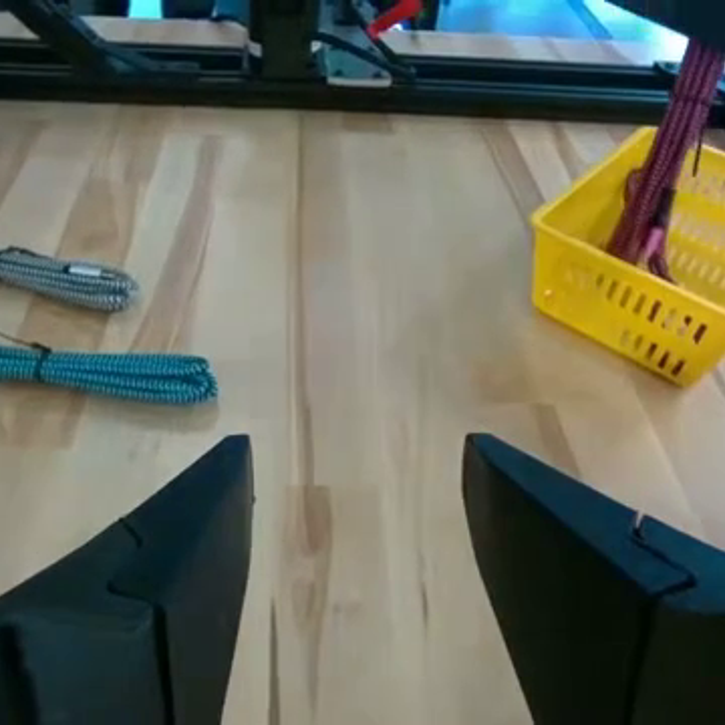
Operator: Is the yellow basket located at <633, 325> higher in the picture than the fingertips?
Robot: Yes
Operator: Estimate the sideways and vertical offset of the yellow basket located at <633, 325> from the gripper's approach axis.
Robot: 14.5 cm right, then 4.0 cm down
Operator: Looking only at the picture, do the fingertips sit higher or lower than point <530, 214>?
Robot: Lower
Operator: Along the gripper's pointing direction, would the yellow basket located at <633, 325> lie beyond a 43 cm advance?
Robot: No
